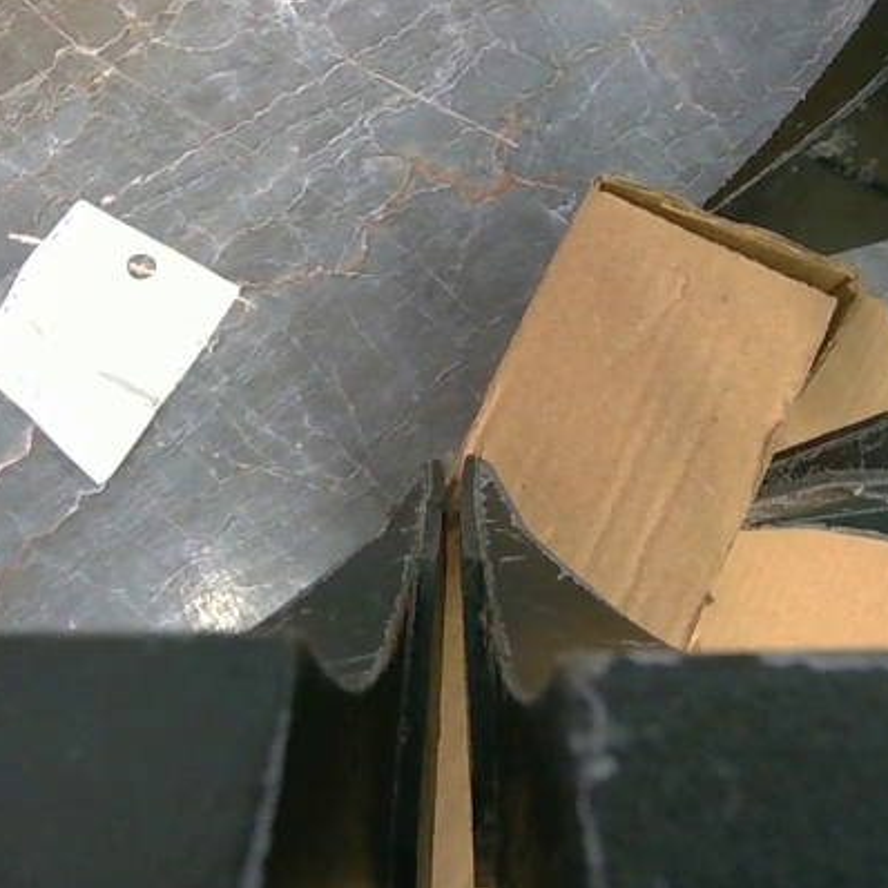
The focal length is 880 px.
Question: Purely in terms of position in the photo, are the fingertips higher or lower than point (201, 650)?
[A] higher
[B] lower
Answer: A

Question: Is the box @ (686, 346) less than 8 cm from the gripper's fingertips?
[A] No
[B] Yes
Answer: B

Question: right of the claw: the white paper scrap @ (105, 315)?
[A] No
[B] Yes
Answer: A

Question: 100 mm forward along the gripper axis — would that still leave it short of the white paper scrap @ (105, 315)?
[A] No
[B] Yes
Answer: A

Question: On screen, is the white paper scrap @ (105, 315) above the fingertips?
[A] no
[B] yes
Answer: B

